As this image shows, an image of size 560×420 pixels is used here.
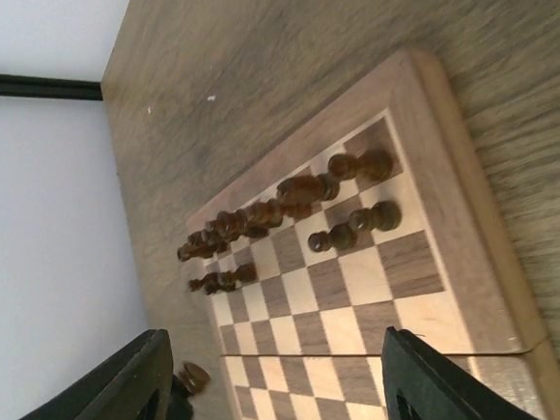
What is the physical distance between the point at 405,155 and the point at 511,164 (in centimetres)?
4.5

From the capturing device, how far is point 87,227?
0.693 meters

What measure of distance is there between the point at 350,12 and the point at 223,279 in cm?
20.5

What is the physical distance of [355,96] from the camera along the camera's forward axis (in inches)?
8.00

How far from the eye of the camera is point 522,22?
0.161 metres

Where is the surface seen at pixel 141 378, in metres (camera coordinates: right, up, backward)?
(-0.028, -0.034, -0.075)

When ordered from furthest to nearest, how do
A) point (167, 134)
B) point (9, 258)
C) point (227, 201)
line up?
point (9, 258)
point (167, 134)
point (227, 201)

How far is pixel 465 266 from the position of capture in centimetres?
16.5

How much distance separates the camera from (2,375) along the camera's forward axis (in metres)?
0.566

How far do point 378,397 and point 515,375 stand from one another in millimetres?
82

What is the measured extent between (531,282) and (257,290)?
0.190m

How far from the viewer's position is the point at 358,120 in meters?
0.204

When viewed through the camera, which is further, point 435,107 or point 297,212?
point 297,212

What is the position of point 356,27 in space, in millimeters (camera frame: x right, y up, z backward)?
(46, 110, -228)

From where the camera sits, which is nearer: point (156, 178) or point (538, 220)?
point (538, 220)

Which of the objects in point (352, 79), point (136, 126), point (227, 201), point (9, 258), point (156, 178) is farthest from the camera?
point (9, 258)

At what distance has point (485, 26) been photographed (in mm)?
172

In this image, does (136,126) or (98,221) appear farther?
(98,221)

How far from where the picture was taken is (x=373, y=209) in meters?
0.189

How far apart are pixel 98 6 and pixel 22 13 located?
0.347 ft

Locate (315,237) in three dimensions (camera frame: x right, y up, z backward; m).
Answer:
(0.019, -0.015, -0.202)

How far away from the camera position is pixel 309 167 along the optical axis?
0.782ft

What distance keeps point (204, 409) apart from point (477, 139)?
0.471 meters
